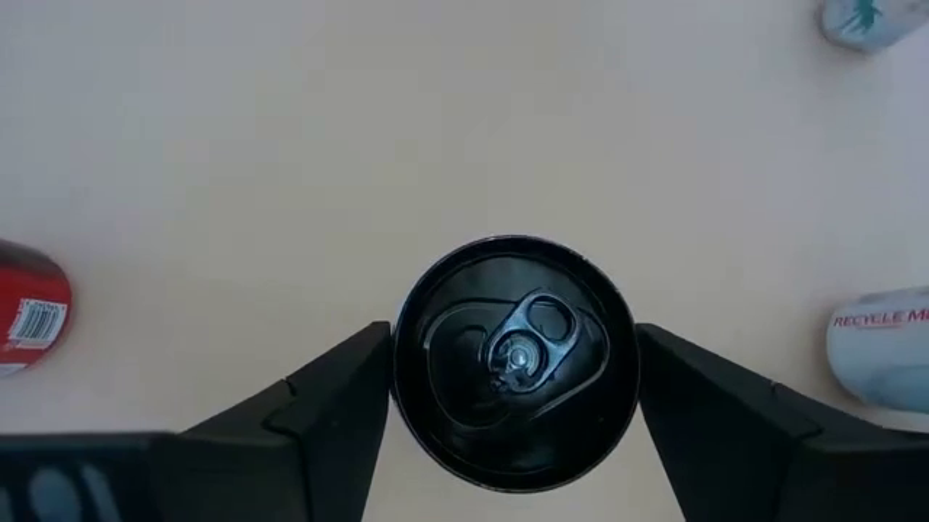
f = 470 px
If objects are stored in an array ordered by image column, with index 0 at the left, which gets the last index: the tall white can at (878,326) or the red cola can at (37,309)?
the tall white can
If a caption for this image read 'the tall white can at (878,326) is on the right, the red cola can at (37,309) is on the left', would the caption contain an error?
no
